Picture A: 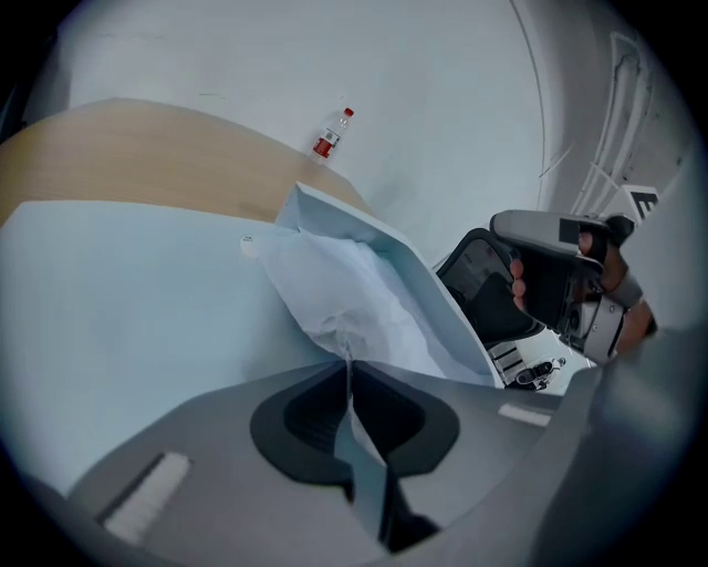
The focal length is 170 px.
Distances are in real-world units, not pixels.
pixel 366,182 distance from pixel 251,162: 0.591 metres
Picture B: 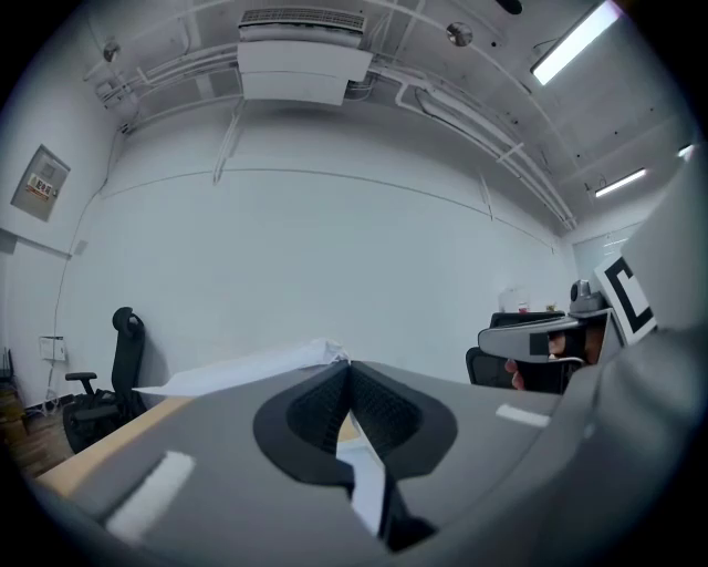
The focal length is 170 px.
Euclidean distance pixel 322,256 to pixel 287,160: 0.780 metres
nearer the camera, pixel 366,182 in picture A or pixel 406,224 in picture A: pixel 366,182 in picture A
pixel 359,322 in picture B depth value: 0.969 metres
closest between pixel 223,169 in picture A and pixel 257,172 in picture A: pixel 223,169 in picture A
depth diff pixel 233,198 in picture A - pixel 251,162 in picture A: -0.084 metres
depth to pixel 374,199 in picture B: 1.130 metres
